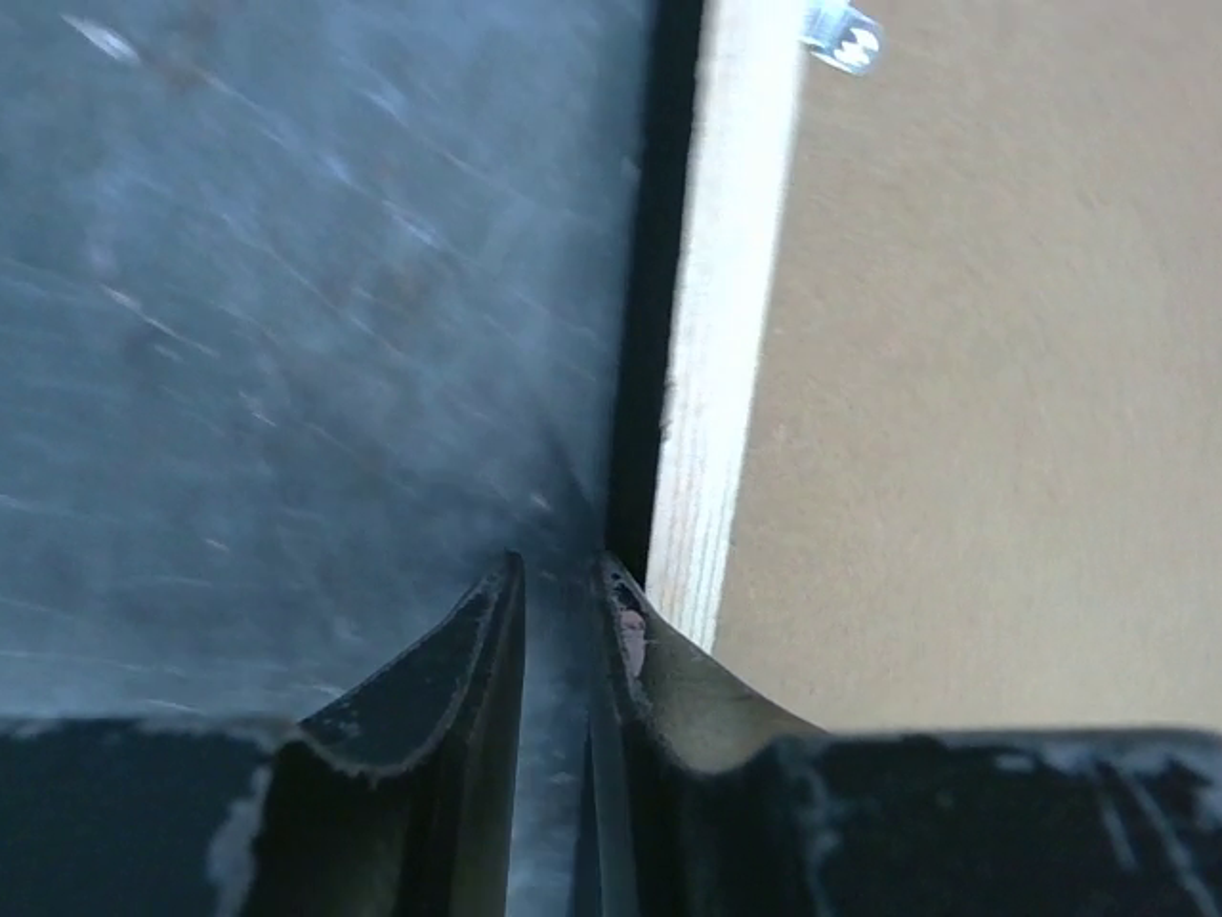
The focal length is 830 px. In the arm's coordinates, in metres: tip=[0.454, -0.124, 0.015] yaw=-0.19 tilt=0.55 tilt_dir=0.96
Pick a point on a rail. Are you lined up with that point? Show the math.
Rail: pixel (715, 383)
Spot straight below the gripper: (548, 556)
Offset right in the picture: about 0.027 m
Offset up in the picture: about 0.034 m
Picture right, in the arm's axes = (cos(yaw), sin(yaw)) = (cos(-0.19), sin(-0.19)) = (0.982, -0.189)
Picture up, in the arm's axes = (-sin(yaw), cos(yaw)) = (0.189, 0.982)
Move = offset right * picture right + offset up * picture up = 0.027 * (0.982, -0.189) + 0.034 * (0.189, 0.982) = (0.033, 0.028) m
Goal = tip + move = (0.454, -0.124) + (0.033, 0.028) = (0.487, -0.096) m
Length of the move = sqrt(0.033^2 + 0.028^2) = 0.043 m
Lined up (within 0.02 m)? 0.043 >= 0.02, so no
